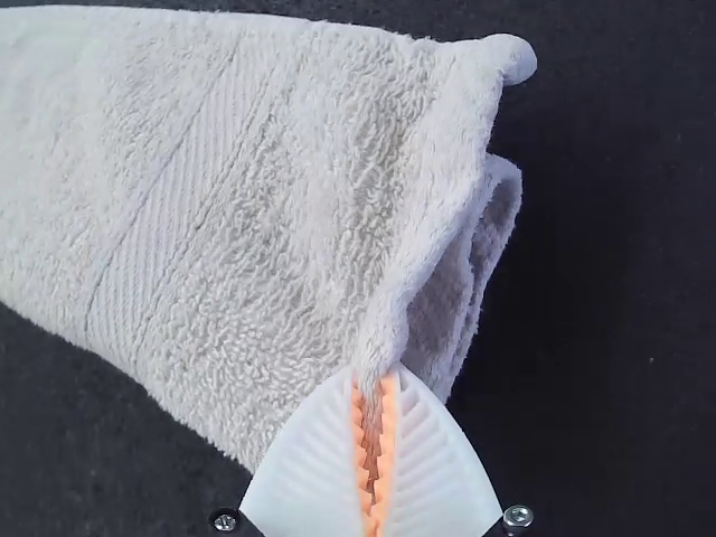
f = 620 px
How far away from the viewer does the spot at pixel 593,276 sit, in cm?
Answer:
14.0 cm, roughly.
I'd like to know the distance between the spot at pixel 589,283 and the spot at pixel 593,276. In cm, please.
Answer:
They're about 0.2 cm apart.
is the spot at pixel 589,283 closer than 10 cm to the camera
Answer:
No.
Depth estimate for the spot at pixel 590,290, please. In cm, please.
Answer:
Maybe 14.1 cm.
